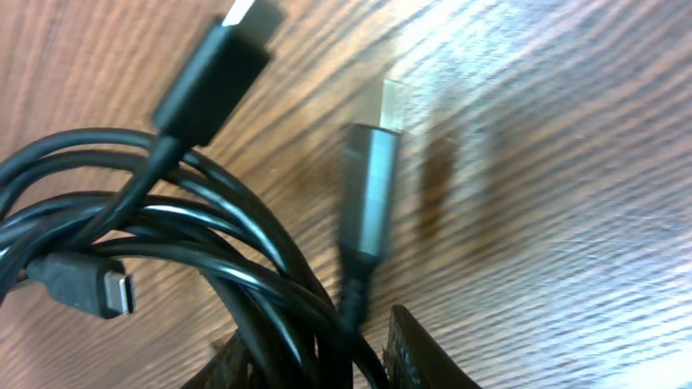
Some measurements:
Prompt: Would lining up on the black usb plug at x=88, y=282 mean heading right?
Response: Nope

